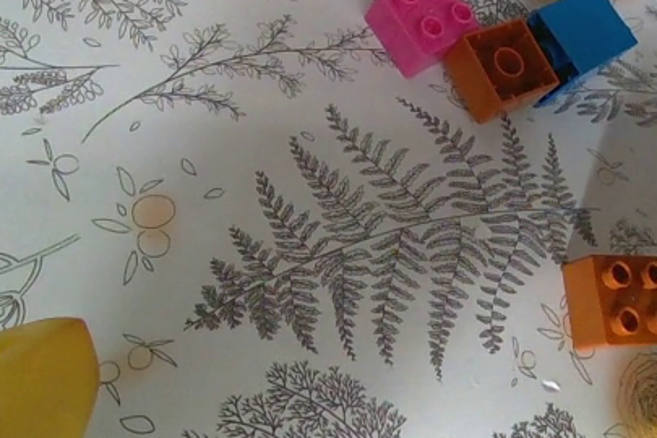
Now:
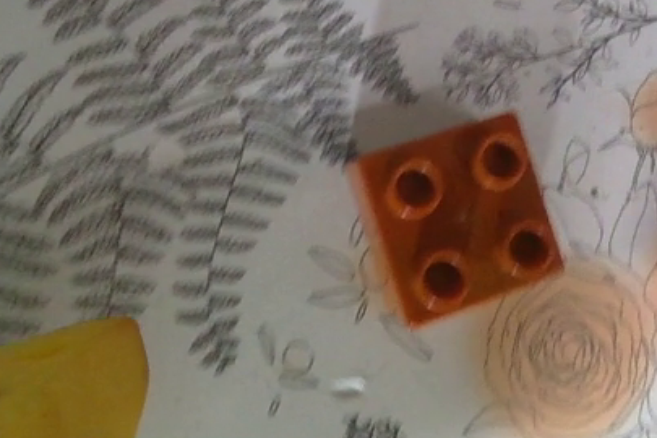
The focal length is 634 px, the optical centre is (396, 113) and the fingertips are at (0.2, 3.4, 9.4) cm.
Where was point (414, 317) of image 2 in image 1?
[610, 338]
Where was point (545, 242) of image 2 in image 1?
out of view
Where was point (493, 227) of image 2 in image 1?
[647, 307]
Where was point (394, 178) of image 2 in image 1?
[611, 266]
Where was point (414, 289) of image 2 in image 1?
[611, 324]
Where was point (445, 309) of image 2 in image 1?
[624, 338]
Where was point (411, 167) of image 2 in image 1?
[619, 263]
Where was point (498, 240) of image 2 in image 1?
[651, 312]
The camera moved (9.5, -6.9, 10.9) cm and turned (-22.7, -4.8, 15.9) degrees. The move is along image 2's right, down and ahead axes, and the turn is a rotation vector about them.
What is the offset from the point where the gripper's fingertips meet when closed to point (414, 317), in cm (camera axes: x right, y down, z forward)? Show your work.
In image 1: (610, 338)
Lens distortion: small
With the camera's turn undone = (610, 338) rotated by (22.7, 4.8, -15.9) degrees = (680, 11)
Shift in y = 11 - 317 = -306 px
Pixels from centre = 11 - 113 = -102 px
Depth = (focal length * move down - pixels from centre * move ahead) / shift = (634 * (-6.9) - (-102) * 10.9) / (-306) = (-4374.6 - (-1111.8)) / (-306) = -3262.8 / (-306) = 10.7 cm
Right of the camera = (x - centre x) * depth / focal length = (414 - 396) * 10.7 / 634 = 0.3 cm
Down from the camera = (y - centre y) * depth / focal length = (317 - 113) * 10.7 / 634 = 3.4 cm
From the fingertips = (right, down, depth) - fingertips = (0.3, 3.4, 10.7) - (0.2, 3.4, 9.4) = (0.1, 0.0, 1.3) cm
Between the fingers? maybe
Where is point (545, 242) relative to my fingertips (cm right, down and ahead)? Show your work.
In image 1: out of view, so can't triangulate
Depth ~ 11.0 cm
Right of the camera = (x - centre x) * depth / focal length = (545 - 396) * 11.0 / 634 = 2.6 cm
Down from the camera = (y - centre y) * depth / focal length = (242 - 113) * 11.0 / 634 = 2.2 cm
From the fingertips = (right, down, depth) - fingertips = (2.6, 2.2, 11.0) - (0.2, 3.4, 9.4) = (2.4, -1.2, 1.6) cm
Between the fingers? no
